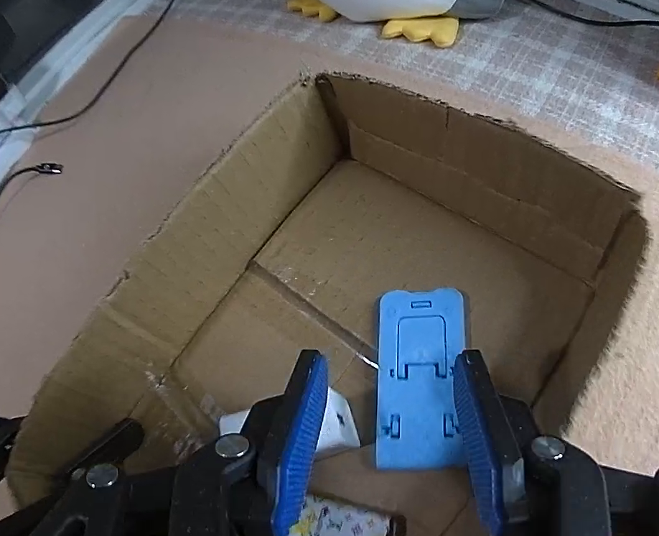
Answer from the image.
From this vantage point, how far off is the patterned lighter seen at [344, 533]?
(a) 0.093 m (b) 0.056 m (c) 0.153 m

c

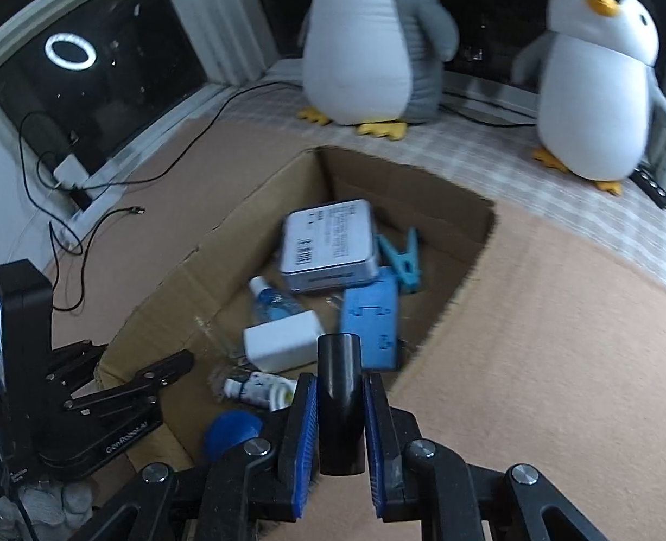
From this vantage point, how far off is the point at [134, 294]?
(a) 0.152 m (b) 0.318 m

b

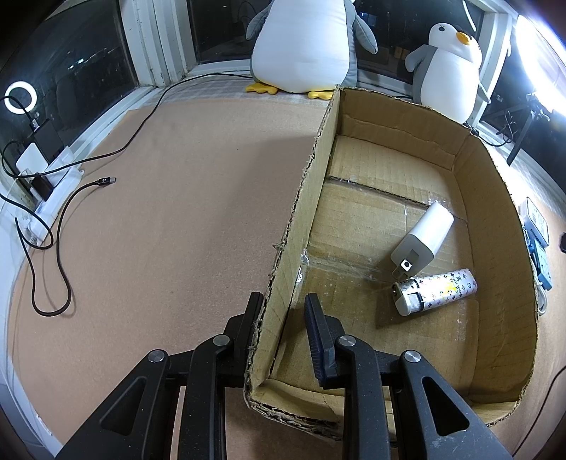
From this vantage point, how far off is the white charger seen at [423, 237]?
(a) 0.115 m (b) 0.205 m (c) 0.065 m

a

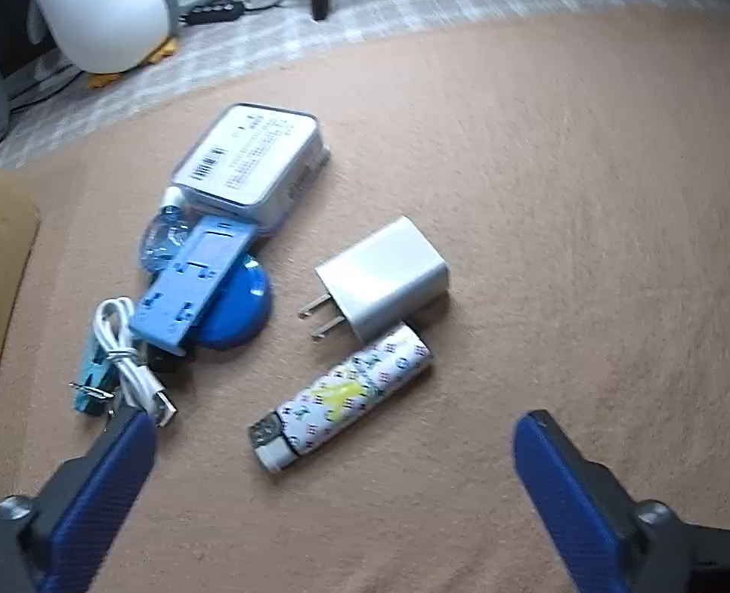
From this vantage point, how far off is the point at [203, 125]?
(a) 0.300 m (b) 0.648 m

a

